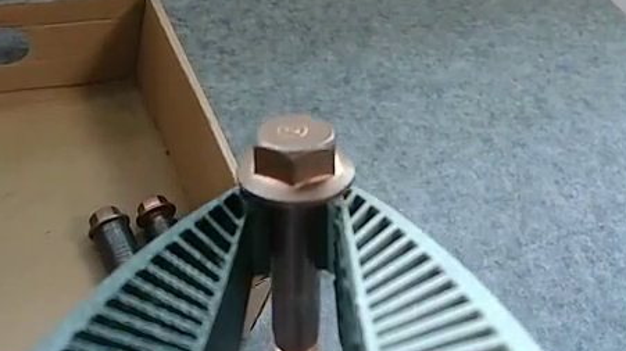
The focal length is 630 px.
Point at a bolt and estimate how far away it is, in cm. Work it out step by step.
Position in the image: (111, 235)
Edges: (96, 244), (129, 227)
Span in the image = √((129 - 96)² + (244 - 227)²) = 37 px
Physical span ≈ 1.8 cm
Distance from the camera = focal length × physical span / span in the image = 630 × 1.8 / 37 = 30.6 cm
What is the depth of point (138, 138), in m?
0.382
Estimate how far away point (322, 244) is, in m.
0.118
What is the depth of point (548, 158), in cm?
47.8
